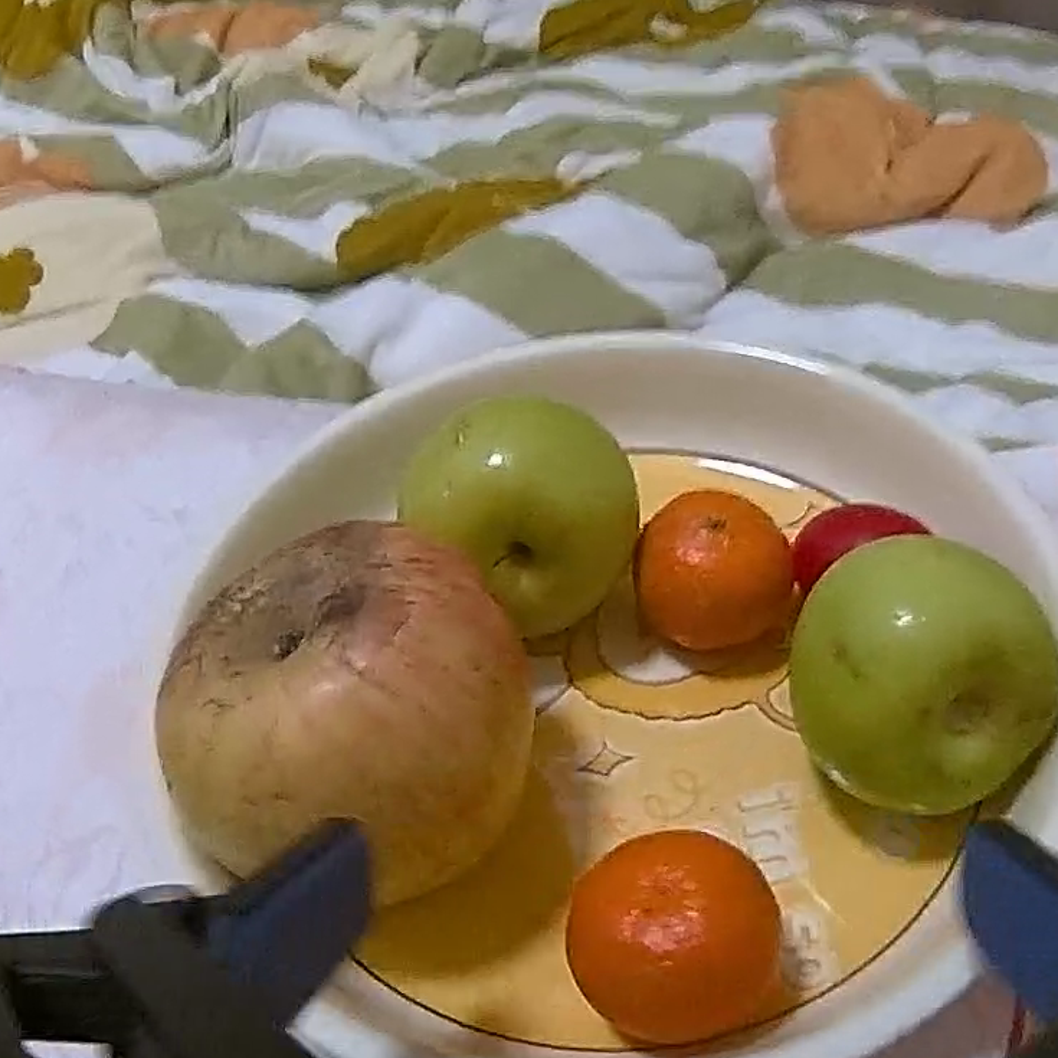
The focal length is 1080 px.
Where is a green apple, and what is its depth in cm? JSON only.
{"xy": [919, 659], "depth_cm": 18.7}
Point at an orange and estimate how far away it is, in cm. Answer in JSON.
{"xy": [671, 932], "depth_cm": 16.9}
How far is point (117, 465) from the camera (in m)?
0.31
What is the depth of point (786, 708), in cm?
23.5
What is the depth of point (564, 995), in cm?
19.2
